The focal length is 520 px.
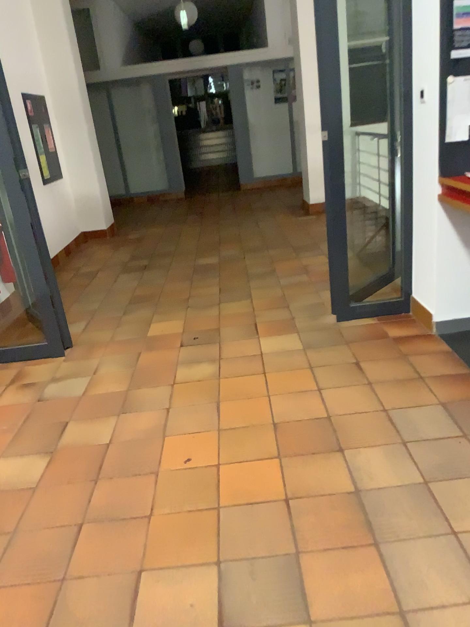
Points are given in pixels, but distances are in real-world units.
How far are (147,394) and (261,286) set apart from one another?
1.74m

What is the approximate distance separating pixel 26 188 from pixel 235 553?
2481 mm

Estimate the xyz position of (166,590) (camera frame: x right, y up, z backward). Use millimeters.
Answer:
(-205, -863, -1575)

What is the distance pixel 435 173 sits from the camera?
106 inches

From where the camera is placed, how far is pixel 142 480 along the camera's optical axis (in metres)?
2.09

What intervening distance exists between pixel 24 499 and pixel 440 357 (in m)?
2.09

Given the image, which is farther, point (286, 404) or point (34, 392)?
point (34, 392)

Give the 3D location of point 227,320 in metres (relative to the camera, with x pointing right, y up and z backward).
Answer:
(-0.04, -0.10, -3.63)

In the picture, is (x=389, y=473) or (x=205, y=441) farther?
(x=205, y=441)

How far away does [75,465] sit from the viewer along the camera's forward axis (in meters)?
2.24

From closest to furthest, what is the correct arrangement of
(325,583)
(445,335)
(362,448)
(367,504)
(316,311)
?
1. (325,583)
2. (367,504)
3. (362,448)
4. (445,335)
5. (316,311)

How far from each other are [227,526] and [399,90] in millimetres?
2453

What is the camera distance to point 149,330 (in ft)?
11.9

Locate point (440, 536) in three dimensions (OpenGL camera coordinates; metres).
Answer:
(0.66, -0.73, -1.64)

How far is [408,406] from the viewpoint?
2.34 meters

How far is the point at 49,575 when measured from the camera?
1.68 m

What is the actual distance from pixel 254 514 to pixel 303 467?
1.01 ft

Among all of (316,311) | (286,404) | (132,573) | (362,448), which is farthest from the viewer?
(316,311)

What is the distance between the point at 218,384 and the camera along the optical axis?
9.11 feet

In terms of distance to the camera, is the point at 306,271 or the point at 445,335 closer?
the point at 445,335

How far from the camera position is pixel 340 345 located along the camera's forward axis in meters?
3.03

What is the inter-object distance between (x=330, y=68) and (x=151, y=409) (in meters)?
2.08

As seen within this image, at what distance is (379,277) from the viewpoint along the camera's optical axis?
403cm
